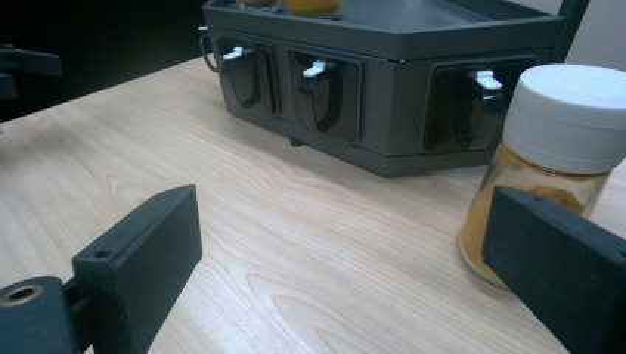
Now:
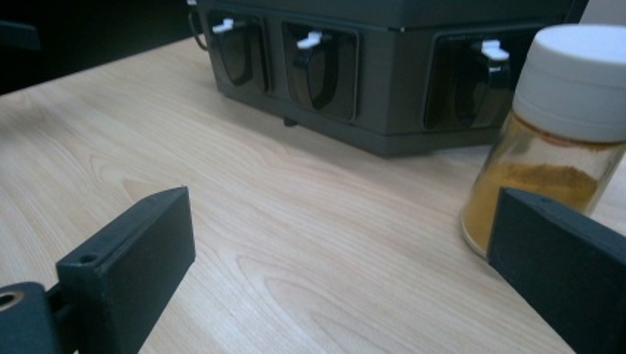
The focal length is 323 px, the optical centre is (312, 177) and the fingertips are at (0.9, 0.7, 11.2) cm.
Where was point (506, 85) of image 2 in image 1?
[500, 111]
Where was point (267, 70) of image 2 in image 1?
[275, 93]
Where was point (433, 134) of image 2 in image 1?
[433, 156]
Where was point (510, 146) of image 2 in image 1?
[501, 174]
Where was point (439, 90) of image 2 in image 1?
[437, 115]
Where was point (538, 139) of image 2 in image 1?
[526, 169]
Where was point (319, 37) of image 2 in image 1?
[324, 66]
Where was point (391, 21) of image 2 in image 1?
[391, 54]
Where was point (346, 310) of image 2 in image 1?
[349, 327]
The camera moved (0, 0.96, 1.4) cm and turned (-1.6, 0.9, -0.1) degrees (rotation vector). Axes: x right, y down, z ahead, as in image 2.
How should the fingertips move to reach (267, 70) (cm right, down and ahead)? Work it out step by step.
In image 1: (275, 93)
Lens distortion: small, but the parallax is too slight for a reliable depth
Depth ≈ 31.2 cm
Right of the camera = (x - centre x) × depth / focal length = (267 - 312) × 31.2 / 323 = -4.3 cm
Down from the camera = (y - centre y) × depth / focal length = (70 - 177) × 31.2 / 323 = -10.3 cm
Offset = (right, down, depth) - fingertips = (-4.3, -10.3, 31.2) - (0.9, 0.7, 11.2) = (-5.2, -11.0, 20.0) cm
Would closing now pinch that exact spot? no
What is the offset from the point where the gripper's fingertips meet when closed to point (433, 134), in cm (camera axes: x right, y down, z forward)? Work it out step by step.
In image 1: (433, 156)
Lens distortion: small
With the camera's turn undone = (433, 156) rotated by (1.6, -0.9, 0.1) degrees = (428, 147)
Shift in y = 147 - 134 = 13 px
Pixels from centre = 147 - 177 = -30 px
Depth = (focal length × move down - pixels from centre × move ahead) / shift = (323 × 0.96 - (-30) × 1.4) / 13 = (310.08 - (-42)) / 13 = 352.08 / 13 = 27.1 cm
Right of the camera = (x - centre x) × depth / focal length = (433 - 312) × 27.1 / 323 = 10.2 cm
Down from the camera = (y - centre y) × depth / focal length = (134 - 177) × 27.1 / 323 = -3.6 cm
Offset = (right, down, depth) - fingertips = (10.2, -3.6, 27.1) - (0.9, 0.7, 11.2) = (9.3, -4.3, 15.9) cm
Would closing now pinch that exact spot? no
